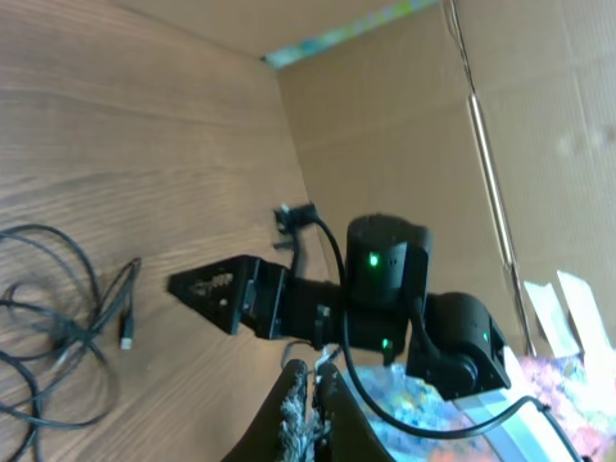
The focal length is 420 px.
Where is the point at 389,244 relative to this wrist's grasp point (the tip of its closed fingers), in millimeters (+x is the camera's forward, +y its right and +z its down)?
(221, 61, -24)

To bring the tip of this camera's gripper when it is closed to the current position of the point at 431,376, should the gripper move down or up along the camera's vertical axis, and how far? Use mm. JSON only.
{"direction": "down", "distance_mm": 84}

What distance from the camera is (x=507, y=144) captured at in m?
0.86

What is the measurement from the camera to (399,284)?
1.083 feet

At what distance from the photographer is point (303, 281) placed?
379 mm

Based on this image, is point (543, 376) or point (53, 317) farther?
point (543, 376)

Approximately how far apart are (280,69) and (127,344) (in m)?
0.78

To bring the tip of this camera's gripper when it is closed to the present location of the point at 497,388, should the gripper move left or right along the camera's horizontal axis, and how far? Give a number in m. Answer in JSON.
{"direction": "right", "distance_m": 0.153}

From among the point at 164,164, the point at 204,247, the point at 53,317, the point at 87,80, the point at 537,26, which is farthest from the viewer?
the point at 537,26

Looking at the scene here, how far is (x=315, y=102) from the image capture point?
1.02 m

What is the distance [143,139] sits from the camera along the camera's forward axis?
2.017 feet

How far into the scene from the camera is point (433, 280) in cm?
97.7

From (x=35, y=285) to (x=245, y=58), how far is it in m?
0.68

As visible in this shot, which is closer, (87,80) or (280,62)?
(87,80)

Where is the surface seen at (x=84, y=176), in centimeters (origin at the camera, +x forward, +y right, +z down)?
(51.6, -27.6, -6.7)

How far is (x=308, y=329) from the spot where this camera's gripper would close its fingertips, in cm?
27.5

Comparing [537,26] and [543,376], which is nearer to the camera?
[537,26]

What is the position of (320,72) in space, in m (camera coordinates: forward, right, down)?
(1.005, 0.030, -0.382)

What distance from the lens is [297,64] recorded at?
102.9 centimetres

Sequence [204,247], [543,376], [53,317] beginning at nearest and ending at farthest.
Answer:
[53,317]
[204,247]
[543,376]

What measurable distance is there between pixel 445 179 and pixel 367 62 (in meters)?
0.32

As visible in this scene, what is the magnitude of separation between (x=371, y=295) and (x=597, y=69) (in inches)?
29.57

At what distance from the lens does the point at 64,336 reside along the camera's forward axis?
0.45 metres

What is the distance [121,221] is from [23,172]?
0.417 ft

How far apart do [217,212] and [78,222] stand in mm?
263

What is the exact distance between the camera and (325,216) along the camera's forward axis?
106.5 centimetres

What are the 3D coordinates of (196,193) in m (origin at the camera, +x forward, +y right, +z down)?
(0.698, -0.184, -0.063)
